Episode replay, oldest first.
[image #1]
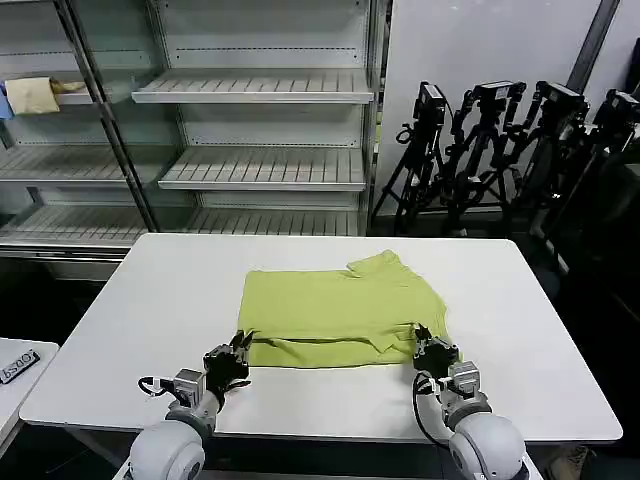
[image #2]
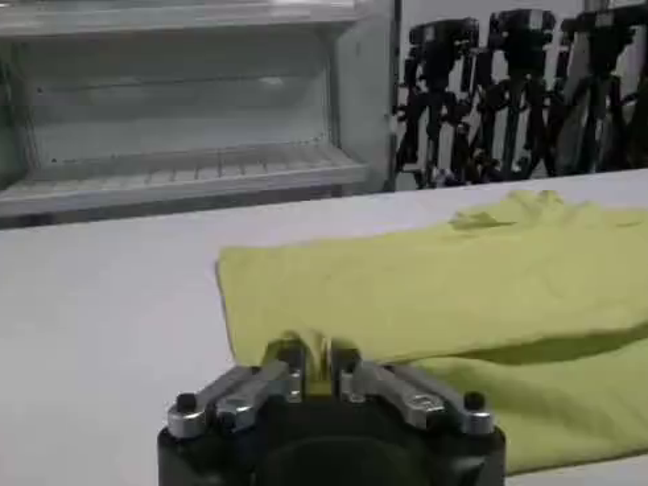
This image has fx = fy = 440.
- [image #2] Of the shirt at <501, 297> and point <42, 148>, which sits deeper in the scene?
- point <42, 148>
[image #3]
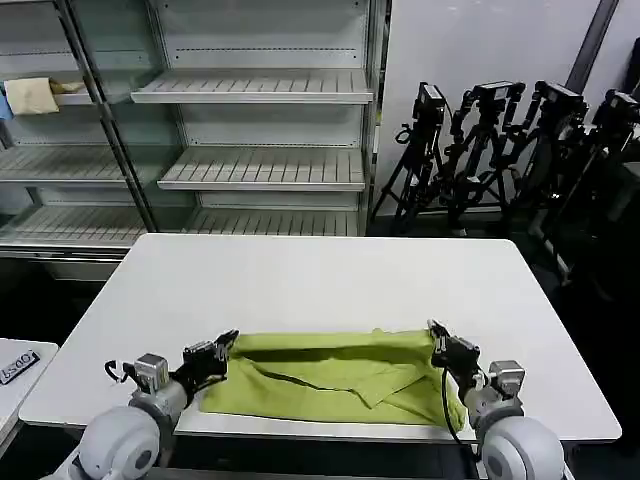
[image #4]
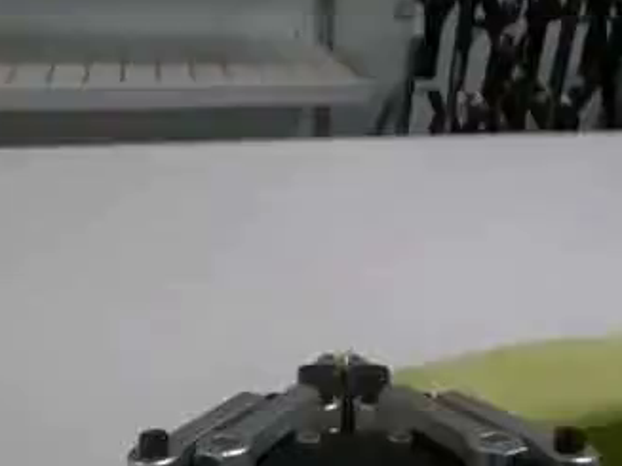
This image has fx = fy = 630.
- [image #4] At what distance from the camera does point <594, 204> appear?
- 0.530 m
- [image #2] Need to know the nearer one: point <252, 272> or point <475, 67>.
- point <252, 272>
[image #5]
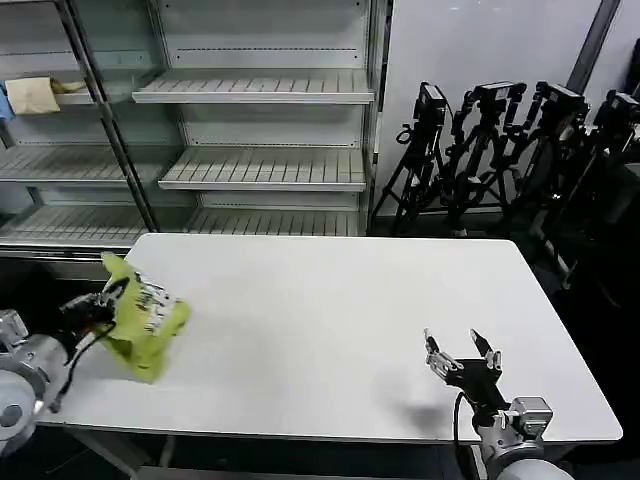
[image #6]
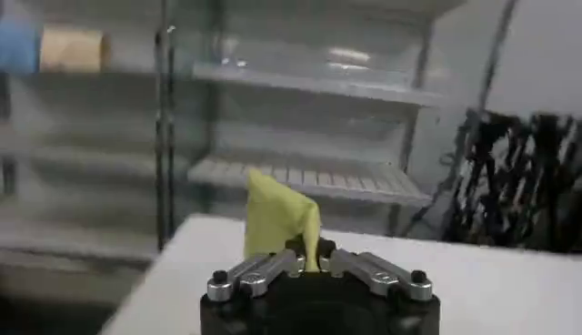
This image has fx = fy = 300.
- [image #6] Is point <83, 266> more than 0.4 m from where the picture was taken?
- yes
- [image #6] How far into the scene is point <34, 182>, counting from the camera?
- 1.364 m
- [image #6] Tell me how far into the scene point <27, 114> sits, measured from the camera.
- 1.328 m
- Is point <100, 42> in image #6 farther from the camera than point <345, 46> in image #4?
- no
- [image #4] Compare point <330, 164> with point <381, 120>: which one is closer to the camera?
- point <330, 164>
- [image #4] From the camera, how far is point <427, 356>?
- 0.333 m
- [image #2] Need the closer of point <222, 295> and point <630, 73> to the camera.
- point <222, 295>
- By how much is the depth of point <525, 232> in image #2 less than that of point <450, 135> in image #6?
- 0.731 m
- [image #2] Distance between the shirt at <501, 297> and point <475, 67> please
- 0.875 m
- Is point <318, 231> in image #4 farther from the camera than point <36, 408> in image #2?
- yes
